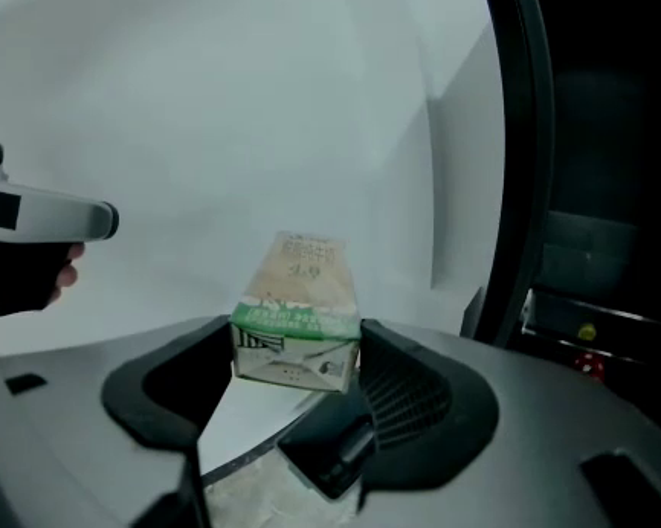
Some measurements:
What's the extra depth of the spot at pixel 351,232 beyond the small carton located at 295,313?
The gap is 470 millimetres.
camera to the spot at pixel 151,214 distance pls
265 millimetres, roughly.
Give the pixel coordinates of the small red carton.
There isn't a small red carton in this view.
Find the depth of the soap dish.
I'd need a view that shows the soap dish, and this one doesn't.
